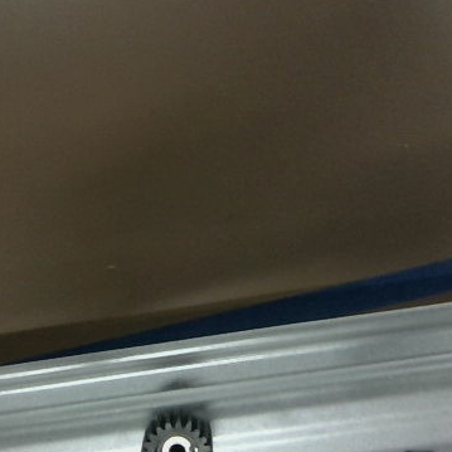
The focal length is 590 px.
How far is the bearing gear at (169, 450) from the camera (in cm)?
18.3
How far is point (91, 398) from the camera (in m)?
0.190
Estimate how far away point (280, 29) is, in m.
0.198
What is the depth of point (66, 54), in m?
0.202
